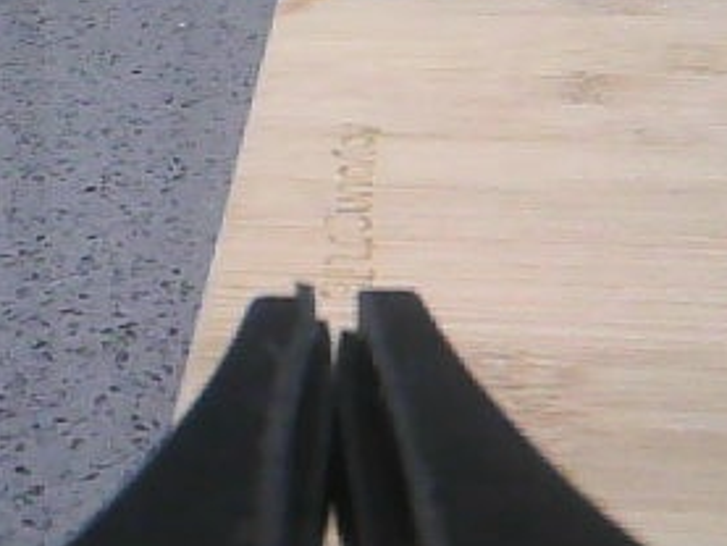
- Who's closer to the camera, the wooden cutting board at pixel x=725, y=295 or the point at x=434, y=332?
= point at x=434, y=332
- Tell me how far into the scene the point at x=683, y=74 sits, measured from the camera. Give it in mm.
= 318
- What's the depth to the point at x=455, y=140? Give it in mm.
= 288
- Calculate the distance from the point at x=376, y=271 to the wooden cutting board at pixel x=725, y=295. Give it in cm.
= 6.4
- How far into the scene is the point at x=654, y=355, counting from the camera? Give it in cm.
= 22.7
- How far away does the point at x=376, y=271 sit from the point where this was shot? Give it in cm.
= 24.6
